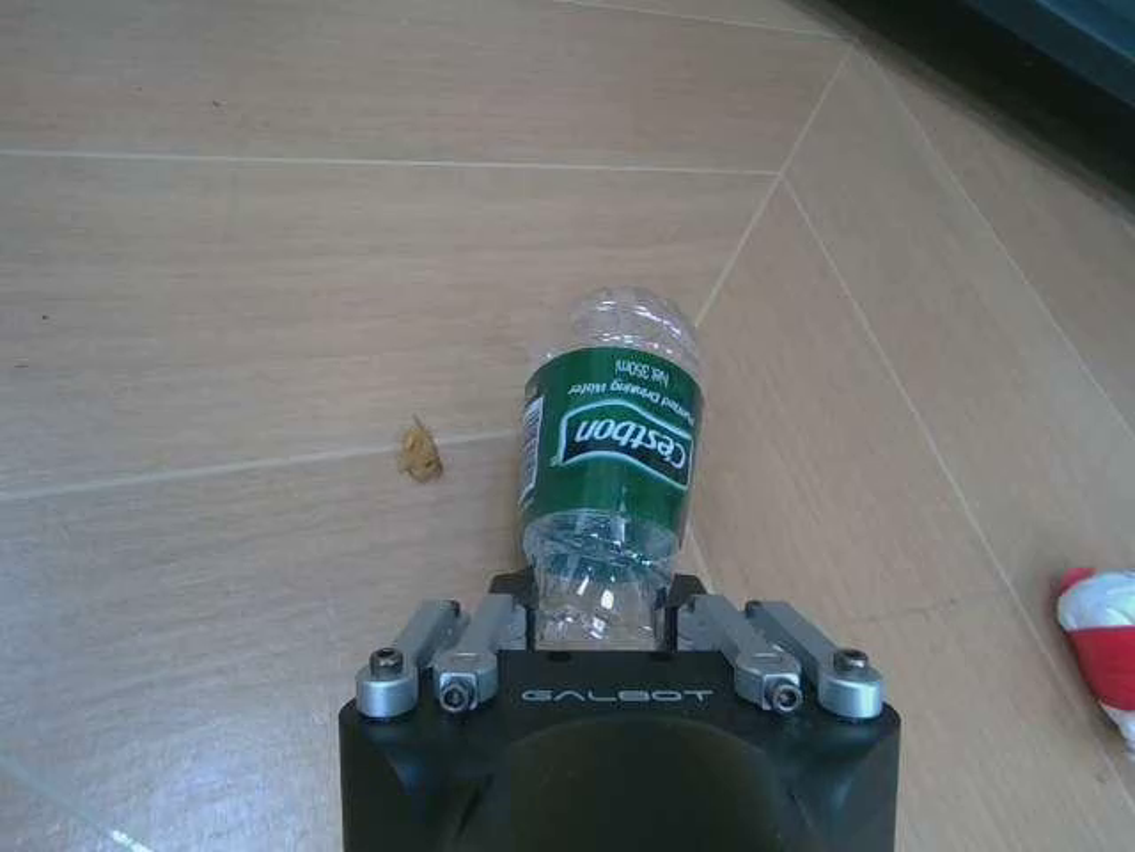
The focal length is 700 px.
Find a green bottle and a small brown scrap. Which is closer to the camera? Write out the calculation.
Green bottle: at (612, 446), depth ≈ 18.2 cm
Small brown scrap: at (419, 449), depth ≈ 24.5 cm
Compare the depths: 18.2 < 24.5
Closer to the camera: green bottle
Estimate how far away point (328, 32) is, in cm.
33.6
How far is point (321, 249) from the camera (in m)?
0.28
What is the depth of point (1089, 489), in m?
0.34
